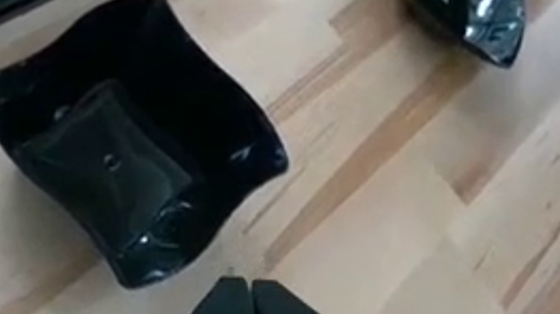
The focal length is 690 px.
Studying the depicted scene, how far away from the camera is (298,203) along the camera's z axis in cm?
29.8

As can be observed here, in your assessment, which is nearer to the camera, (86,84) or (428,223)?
(86,84)

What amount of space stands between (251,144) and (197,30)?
72 mm

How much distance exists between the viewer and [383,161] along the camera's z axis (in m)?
0.33

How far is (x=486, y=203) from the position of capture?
1.177ft

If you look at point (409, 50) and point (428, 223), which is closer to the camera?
point (428, 223)

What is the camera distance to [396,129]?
0.35 meters

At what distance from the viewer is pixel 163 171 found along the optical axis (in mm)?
267

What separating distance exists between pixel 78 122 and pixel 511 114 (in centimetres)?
24.6

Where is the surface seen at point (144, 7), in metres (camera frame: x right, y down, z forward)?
(-0.051, -0.055, 0.256)

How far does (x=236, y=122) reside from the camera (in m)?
0.26

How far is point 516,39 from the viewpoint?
0.38 metres

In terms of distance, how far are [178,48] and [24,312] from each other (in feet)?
0.36

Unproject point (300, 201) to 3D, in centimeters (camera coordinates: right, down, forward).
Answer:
(0.8, 2.0, 29.9)

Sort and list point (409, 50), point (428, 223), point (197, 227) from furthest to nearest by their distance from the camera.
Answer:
point (409, 50) > point (428, 223) > point (197, 227)

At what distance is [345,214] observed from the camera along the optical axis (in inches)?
12.15

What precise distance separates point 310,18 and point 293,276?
132mm
